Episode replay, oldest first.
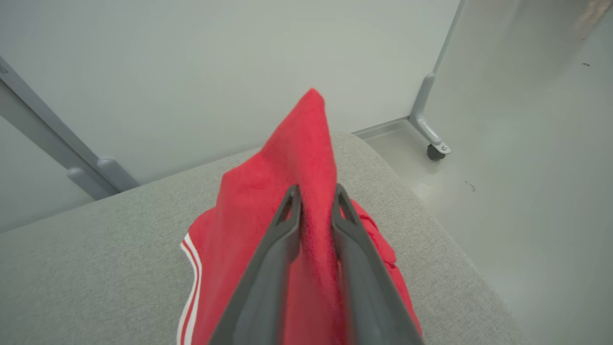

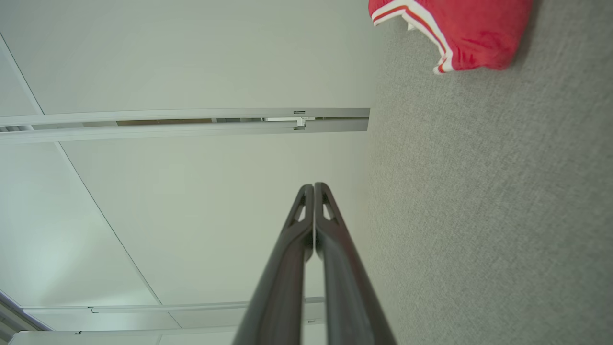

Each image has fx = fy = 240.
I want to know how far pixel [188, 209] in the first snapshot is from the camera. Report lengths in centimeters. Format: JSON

{"estimate_cm": 30.3}

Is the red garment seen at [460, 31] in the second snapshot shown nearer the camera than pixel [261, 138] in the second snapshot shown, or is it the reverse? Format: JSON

{"estimate": "red garment seen at [460, 31] in the second snapshot shown"}

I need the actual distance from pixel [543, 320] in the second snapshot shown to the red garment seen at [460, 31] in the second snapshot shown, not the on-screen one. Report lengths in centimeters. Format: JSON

{"estimate_cm": 17.0}

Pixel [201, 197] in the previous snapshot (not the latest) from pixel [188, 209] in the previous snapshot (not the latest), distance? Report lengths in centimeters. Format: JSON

{"estimate_cm": 2.4}

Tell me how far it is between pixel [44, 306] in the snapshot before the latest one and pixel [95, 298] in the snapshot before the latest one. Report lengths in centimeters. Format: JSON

{"estimate_cm": 6.2}

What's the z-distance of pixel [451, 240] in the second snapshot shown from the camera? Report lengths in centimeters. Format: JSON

{"estimate_cm": 19.3}

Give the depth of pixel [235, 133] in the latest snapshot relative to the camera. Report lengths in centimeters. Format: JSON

{"estimate_cm": 72.8}

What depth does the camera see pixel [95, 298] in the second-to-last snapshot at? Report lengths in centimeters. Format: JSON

{"estimate_cm": 22.5}

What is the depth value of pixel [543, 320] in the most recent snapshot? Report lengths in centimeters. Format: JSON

{"estimate_cm": 12.1}

